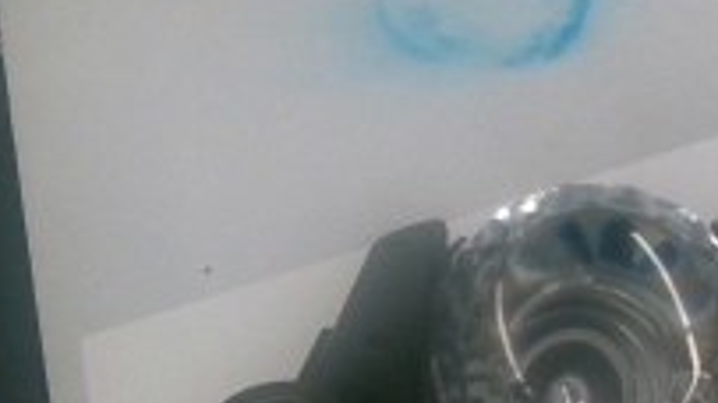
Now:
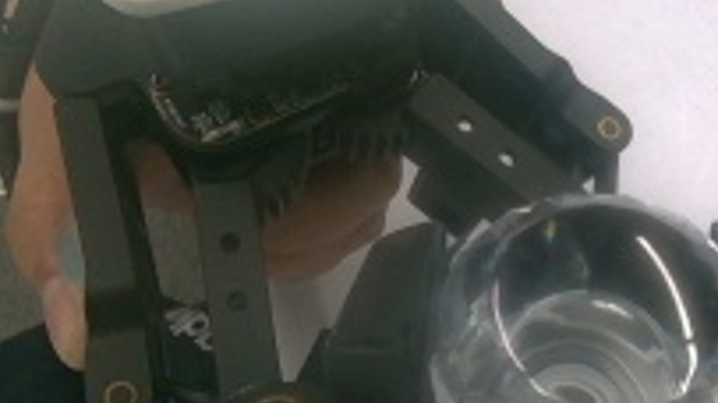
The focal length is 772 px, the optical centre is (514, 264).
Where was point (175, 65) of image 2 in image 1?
out of view
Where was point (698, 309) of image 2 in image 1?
moved
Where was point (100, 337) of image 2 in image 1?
moved
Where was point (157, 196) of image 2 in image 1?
out of view
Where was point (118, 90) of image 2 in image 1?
out of view
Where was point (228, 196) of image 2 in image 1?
out of view
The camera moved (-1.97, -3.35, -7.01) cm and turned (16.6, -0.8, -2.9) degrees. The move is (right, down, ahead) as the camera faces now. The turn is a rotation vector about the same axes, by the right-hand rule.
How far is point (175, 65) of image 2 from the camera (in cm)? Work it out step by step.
In image 1: out of view, so can't triangulate
Depth ≈ 12.2 cm
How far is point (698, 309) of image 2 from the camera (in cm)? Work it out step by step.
In image 1: it moved, so can't triangulate
Depth ≈ 8.2 cm
